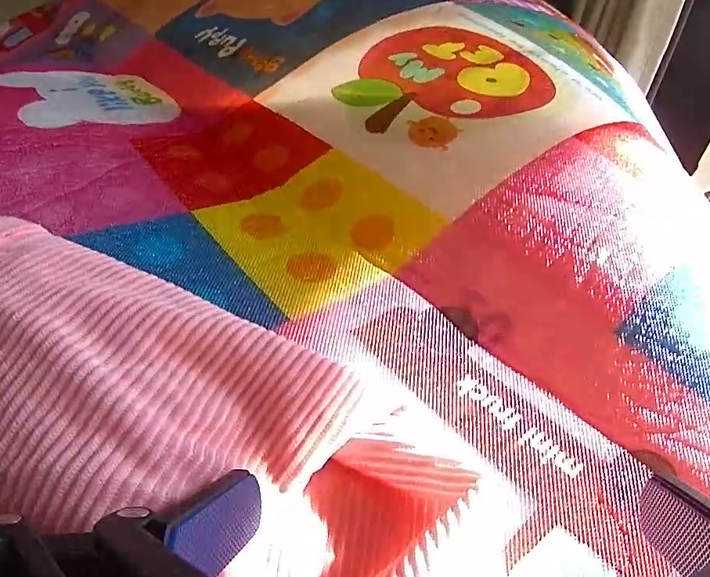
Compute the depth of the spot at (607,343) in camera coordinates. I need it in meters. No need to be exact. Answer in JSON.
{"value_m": 0.23}

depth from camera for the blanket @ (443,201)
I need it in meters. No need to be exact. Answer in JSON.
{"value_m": 0.29}

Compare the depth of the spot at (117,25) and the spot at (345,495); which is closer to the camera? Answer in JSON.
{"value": "spot at (345,495)"}

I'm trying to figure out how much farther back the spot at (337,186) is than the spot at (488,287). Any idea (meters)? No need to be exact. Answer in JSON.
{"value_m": 0.06}

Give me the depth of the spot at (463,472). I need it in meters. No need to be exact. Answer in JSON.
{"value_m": 0.16}

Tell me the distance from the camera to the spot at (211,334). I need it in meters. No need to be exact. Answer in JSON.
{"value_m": 0.17}

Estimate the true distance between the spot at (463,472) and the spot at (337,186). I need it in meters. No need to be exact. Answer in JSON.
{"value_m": 0.19}

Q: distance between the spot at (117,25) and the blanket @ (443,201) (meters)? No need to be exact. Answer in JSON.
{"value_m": 0.44}

